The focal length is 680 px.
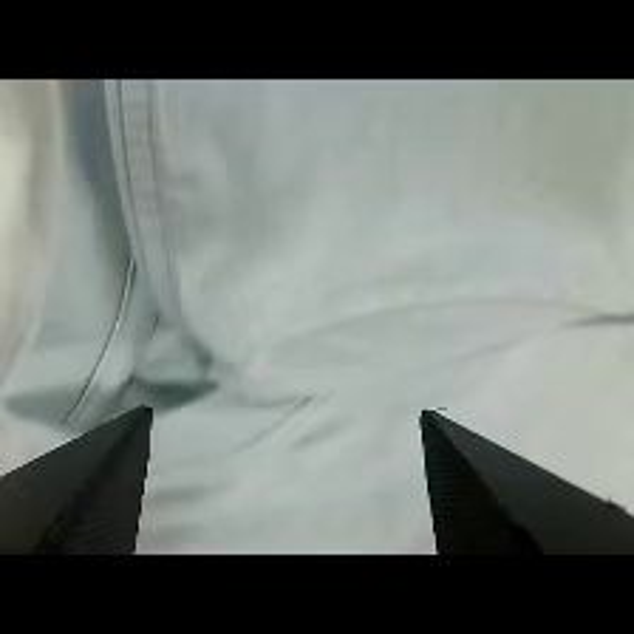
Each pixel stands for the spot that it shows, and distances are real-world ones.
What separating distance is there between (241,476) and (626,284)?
0.558ft

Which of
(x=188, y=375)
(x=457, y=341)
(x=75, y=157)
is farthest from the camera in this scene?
(x=457, y=341)

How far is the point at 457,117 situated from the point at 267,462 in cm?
12.8

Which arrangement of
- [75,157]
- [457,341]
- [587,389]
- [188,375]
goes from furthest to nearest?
[587,389]
[457,341]
[188,375]
[75,157]

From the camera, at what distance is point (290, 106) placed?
0.616ft

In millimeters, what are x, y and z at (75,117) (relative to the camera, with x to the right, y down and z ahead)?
(-54, -52, 167)

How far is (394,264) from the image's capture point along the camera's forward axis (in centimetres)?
22.2

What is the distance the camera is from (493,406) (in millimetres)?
267

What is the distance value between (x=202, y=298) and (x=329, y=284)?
41mm

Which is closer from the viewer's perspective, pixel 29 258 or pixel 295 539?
pixel 29 258

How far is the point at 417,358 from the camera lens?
24.1 centimetres

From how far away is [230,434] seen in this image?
0.221 m

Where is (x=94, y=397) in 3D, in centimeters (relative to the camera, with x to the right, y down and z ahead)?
(-5.8, 2.0, 19.7)

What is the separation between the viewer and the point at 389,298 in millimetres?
226

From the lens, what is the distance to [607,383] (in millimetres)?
290

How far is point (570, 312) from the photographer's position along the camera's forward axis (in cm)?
26.4

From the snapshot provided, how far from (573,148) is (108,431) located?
0.640 feet

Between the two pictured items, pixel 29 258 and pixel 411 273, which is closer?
pixel 29 258

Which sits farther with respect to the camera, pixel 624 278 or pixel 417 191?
pixel 624 278

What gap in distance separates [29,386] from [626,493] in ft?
0.923

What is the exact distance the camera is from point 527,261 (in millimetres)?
245

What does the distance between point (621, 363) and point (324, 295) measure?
0.151 metres

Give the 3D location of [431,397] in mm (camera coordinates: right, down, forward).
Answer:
(50, 26, 251)
